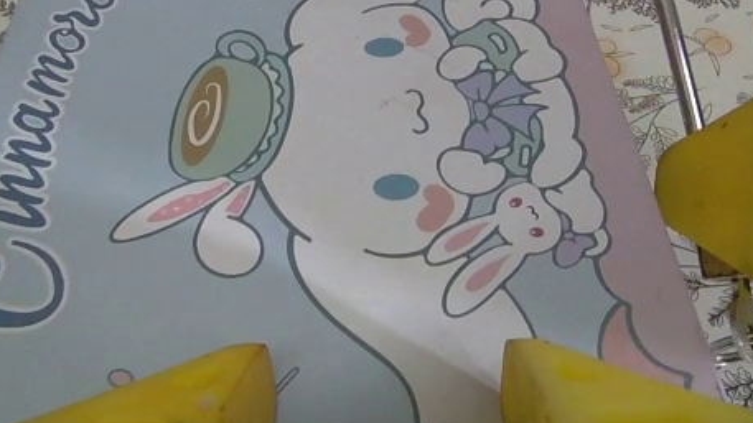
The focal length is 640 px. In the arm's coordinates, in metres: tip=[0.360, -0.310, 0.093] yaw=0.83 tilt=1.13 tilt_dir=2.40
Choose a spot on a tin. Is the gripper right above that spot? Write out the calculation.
Tin: at (335, 125)
Going straight down, the gripper lands at: (385, 386)
Error right in the picture ≈ -0.009 m
Error up in the picture ≈ 0.049 m
Picture right, in the arm's axes = (cos(yaw), sin(yaw)) = (cos(0.83), sin(0.83)) = (0.675, 0.738)
Picture up, in the arm's axes = (-sin(yaw), cos(yaw)) = (-0.738, 0.675)
Move = error right · picture right + error up · picture up = -0.009 · (0.675, 0.738) + 0.049 · (-0.738, 0.675) = (-0.042, 0.026) m
New position = tip + move = (0.360, -0.310) + (-0.042, 0.026) = (0.318, -0.284) m
Distance to move = √((-0.042)² + 0.026²) = 0.049 m
Lined up (within 0.02 m)? 0.049 ≥ 0.02, so no
